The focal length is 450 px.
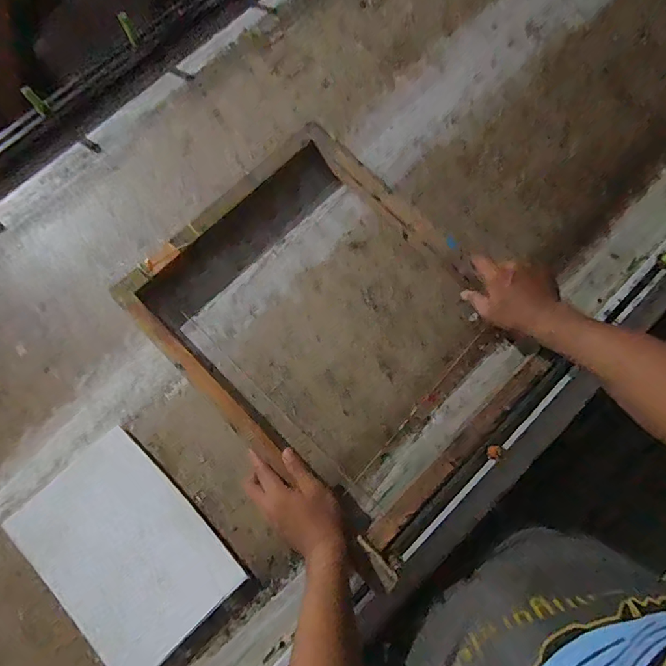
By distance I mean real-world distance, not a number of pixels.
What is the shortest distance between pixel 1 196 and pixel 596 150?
952 mm

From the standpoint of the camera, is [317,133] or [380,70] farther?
[380,70]

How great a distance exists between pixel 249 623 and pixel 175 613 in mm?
96

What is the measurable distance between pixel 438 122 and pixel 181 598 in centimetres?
79.0

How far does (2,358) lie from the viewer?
2.129 feet

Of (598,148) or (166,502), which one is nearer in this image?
(166,502)

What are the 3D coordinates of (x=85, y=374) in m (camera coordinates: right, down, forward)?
(-0.356, 0.060, 0.643)

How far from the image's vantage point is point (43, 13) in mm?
916

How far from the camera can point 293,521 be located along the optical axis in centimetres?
51.7

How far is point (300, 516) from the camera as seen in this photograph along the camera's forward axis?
51.7 cm

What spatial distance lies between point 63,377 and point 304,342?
35.0 centimetres

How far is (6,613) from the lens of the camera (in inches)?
22.79

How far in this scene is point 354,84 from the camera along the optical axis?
0.740 meters

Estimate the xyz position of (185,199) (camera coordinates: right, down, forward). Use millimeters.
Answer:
(-231, -208, 698)

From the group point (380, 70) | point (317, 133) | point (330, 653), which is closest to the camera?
point (330, 653)

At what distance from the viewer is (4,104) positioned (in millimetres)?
948

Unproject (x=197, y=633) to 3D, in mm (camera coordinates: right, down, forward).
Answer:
(-174, 386, 574)

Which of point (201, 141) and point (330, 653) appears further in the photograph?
point (201, 141)

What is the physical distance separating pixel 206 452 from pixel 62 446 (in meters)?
0.202

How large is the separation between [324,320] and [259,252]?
0.155m

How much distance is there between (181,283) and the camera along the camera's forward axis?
0.656 m

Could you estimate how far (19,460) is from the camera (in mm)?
628

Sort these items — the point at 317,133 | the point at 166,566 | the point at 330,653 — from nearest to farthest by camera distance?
the point at 330,653 < the point at 166,566 < the point at 317,133
